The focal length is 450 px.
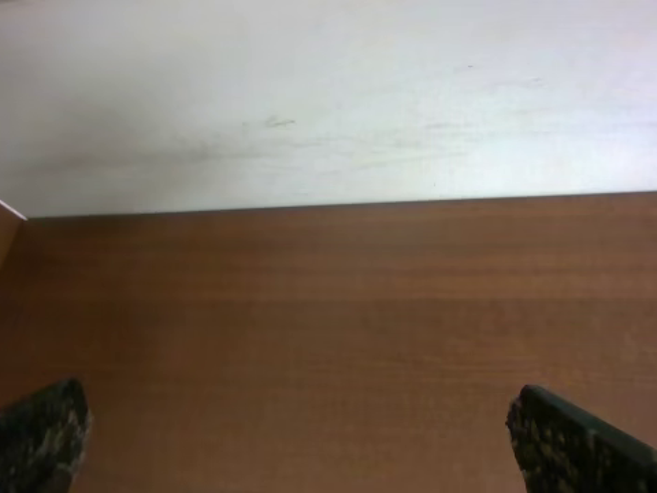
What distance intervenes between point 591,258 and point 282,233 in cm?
41.0

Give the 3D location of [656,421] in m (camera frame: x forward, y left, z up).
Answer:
(0.469, -0.338, -0.180)

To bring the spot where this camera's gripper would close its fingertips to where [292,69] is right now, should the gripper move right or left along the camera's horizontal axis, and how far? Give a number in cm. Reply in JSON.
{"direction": "left", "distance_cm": 3.3}

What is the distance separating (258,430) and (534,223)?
44.3 cm

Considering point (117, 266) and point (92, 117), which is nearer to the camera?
point (92, 117)

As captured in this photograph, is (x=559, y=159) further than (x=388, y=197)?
No

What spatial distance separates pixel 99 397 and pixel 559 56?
67.0 centimetres

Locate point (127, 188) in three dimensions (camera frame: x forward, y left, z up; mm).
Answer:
(672, 310, 90)

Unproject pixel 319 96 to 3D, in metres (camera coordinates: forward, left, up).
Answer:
(0.489, 0.010, 0.165)

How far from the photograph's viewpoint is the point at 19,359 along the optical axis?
0.63m

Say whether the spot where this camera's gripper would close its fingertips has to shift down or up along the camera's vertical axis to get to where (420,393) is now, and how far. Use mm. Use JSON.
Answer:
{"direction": "down", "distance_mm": 137}

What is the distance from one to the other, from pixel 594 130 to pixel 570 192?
4.69 inches

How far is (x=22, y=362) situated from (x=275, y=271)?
1.301 ft

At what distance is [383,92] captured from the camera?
479 millimetres

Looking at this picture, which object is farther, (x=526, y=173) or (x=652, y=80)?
(x=526, y=173)

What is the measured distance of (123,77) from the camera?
1.569 ft

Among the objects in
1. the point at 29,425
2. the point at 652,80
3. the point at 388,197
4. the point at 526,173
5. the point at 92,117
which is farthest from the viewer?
the point at 388,197

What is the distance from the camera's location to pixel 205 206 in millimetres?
701

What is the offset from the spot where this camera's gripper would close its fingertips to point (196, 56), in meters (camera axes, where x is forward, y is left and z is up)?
(0.355, 0.131, 0.229)

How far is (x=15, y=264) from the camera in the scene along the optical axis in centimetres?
72.2

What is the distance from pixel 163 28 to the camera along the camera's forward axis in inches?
16.63

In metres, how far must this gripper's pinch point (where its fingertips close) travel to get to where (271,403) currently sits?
0.48

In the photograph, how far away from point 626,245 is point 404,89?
1.137 feet

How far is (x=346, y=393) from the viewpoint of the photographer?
1.747 ft

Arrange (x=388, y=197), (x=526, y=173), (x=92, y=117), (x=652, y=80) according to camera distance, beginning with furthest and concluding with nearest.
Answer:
1. (x=388, y=197)
2. (x=526, y=173)
3. (x=92, y=117)
4. (x=652, y=80)

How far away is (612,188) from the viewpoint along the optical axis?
598mm

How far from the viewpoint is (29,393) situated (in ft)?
1.97
